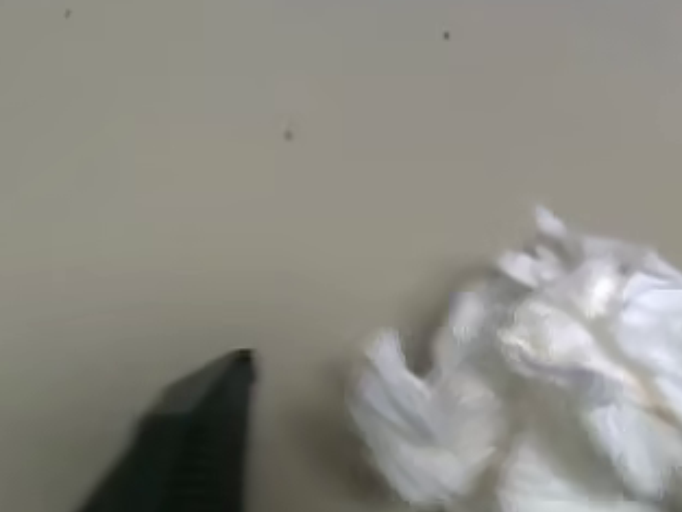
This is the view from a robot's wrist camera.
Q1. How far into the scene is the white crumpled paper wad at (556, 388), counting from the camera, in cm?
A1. Depth: 9.9 cm.

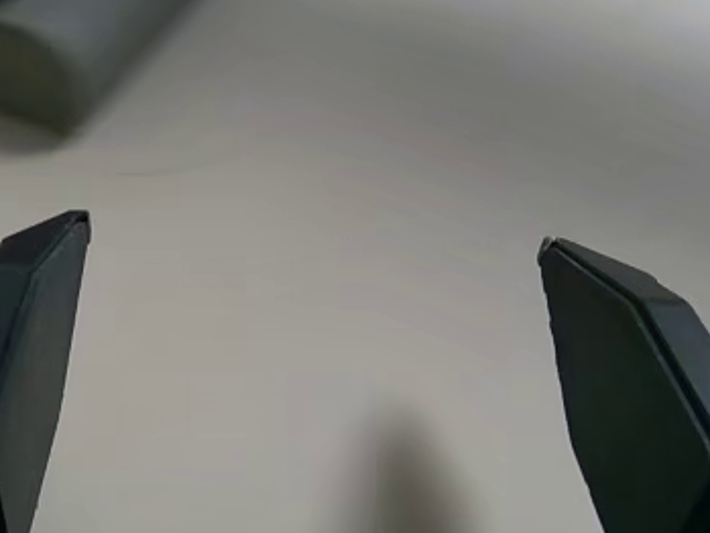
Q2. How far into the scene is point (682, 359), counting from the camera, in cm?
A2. Depth: 9.7 cm.

